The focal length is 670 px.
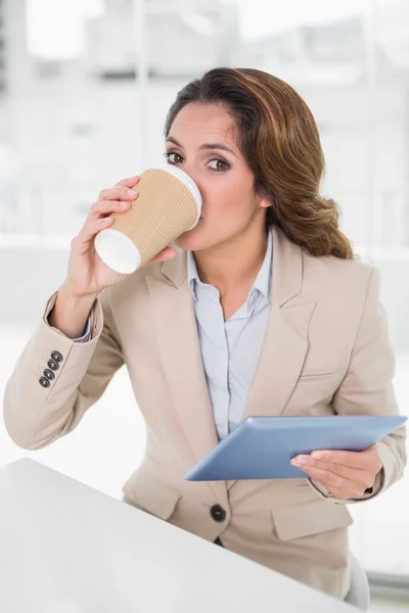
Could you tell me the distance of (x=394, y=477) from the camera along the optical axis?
1.24m

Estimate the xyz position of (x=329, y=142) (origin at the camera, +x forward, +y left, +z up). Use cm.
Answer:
(309, -57, 75)

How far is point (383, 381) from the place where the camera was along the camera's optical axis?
1.30m

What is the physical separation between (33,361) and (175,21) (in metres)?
2.65

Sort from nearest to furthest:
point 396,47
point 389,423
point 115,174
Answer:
1. point 389,423
2. point 396,47
3. point 115,174

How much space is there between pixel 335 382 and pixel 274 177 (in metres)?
0.41

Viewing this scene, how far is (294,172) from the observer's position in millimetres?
1271

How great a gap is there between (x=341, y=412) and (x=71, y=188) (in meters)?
3.02

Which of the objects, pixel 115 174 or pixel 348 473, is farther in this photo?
pixel 115 174

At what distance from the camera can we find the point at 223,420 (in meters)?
1.31

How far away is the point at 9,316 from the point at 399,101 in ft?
8.98

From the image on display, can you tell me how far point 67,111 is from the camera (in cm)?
389

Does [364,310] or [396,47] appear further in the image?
[396,47]

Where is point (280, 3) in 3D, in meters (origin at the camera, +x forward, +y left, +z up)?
(2.97, -0.34, 1.34)

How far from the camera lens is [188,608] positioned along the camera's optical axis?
70 centimetres

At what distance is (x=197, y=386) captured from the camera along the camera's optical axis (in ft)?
4.17

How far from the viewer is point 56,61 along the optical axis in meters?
3.81

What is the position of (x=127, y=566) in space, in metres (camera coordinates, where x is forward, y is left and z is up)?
(0.77, 0.09, -0.30)

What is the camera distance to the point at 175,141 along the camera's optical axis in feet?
4.04

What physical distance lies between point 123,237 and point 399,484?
1939 mm

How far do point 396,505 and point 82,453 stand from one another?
1.29 meters

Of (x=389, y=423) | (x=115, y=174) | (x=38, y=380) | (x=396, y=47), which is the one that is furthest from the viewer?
(x=115, y=174)

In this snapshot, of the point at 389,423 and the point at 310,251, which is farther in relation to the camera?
the point at 310,251
